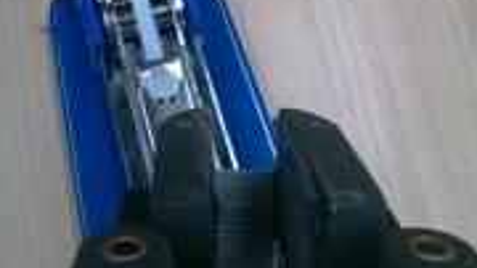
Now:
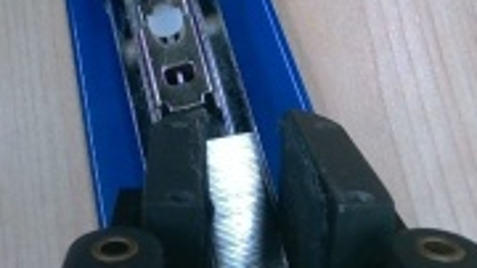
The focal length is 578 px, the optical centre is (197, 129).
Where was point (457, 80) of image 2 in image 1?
[410, 139]
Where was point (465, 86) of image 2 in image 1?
[416, 144]
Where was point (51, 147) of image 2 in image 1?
[36, 195]
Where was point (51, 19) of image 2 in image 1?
[36, 70]
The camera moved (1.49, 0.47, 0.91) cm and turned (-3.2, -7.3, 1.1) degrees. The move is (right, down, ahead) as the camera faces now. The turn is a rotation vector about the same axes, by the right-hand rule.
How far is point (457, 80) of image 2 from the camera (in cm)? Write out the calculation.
In image 1: (410, 139)
Lens distortion: small
Corrected for the turn = (410, 139) rotated by (3.2, 7.3, -1.1) degrees = (498, 101)
Shift in x = 498 - 457 = 41 px
Pixels from centre = 498 - 197 = 301 px
Depth = (focal length × move right - pixels from centre × move ahead) / shift = (578 × 1.49 - 301 × 0.91) / 41 = (861.22 - 273.91) / 41 = 587.31 / 41 = 14.3 cm
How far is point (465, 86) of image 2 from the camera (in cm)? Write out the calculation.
In image 1: (416, 144)
Lens distortion: small
Corrected for the turn = (416, 144) rotated by (3.2, 7.3, -1.1) degrees = (505, 106)
Shift in x = 505 - 465 = 40 px
Pixels from centre = 505 - 197 = 308 px
Depth = (focal length × move right - pixels from centre × move ahead) / shift = (578 × 1.49 - 308 × 0.91) / 40 = (861.22 - 280.28) / 40 = 580.94 / 40 = 14.5 cm
